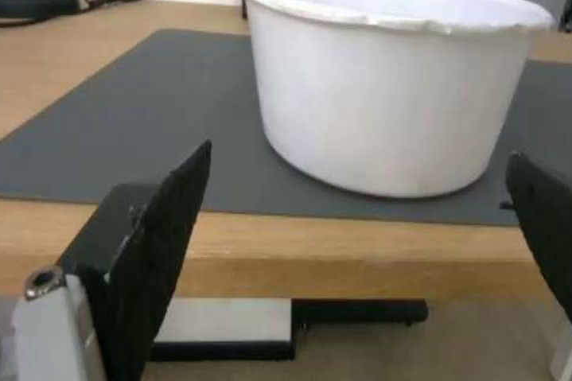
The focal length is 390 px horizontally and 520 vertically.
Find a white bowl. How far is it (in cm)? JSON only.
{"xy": [390, 71], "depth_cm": 22.5}
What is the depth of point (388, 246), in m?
0.239
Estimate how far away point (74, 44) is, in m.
0.501
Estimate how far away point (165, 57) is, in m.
0.480
